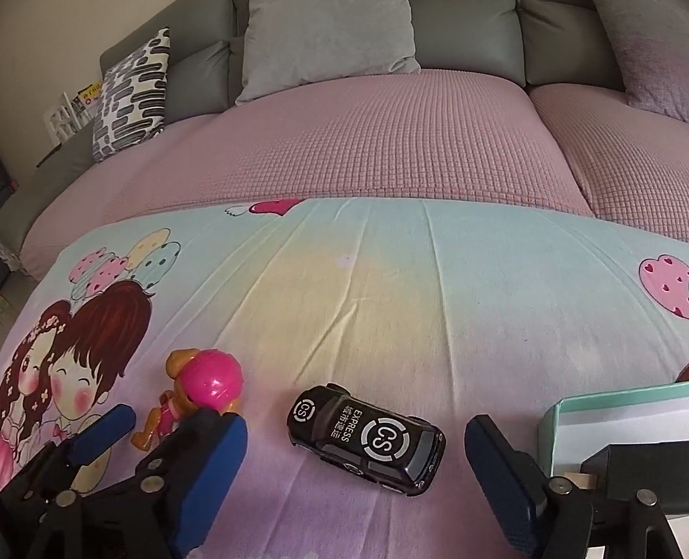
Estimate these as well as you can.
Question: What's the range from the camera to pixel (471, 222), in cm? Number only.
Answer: 22.4

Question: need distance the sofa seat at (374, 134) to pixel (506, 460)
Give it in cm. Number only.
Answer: 36.8

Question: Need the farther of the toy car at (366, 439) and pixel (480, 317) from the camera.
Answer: pixel (480, 317)

